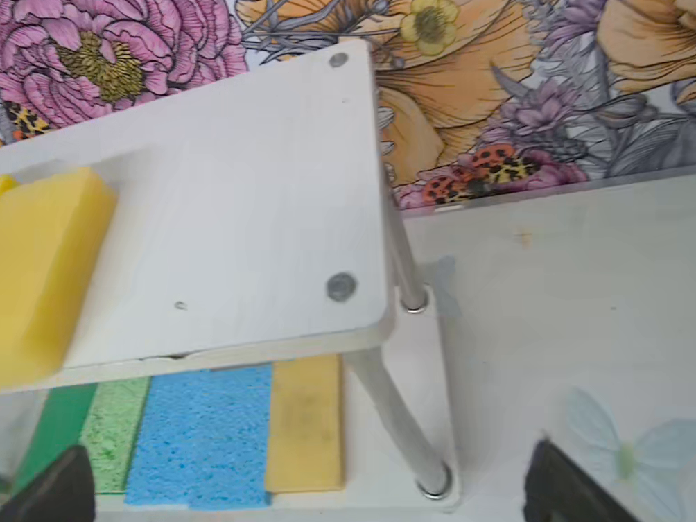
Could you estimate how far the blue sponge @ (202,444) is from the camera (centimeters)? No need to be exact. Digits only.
46
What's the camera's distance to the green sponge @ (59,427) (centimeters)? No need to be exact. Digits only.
52
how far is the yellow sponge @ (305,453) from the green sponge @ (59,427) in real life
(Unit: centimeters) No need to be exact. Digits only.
30
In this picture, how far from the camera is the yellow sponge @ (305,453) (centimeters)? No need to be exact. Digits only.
42
